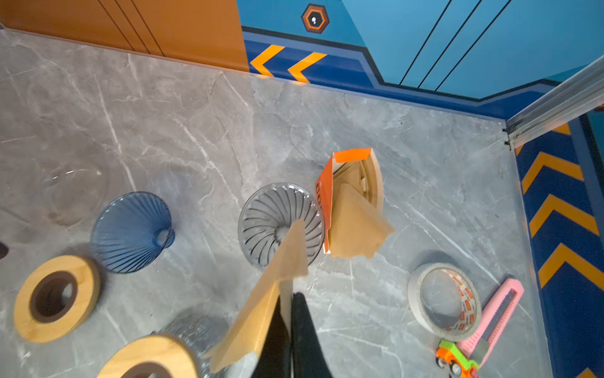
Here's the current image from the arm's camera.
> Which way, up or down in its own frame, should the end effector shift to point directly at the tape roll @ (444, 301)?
down
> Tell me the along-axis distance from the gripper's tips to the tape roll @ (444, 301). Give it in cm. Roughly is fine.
15 centimetres
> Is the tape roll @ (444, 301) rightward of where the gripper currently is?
yes
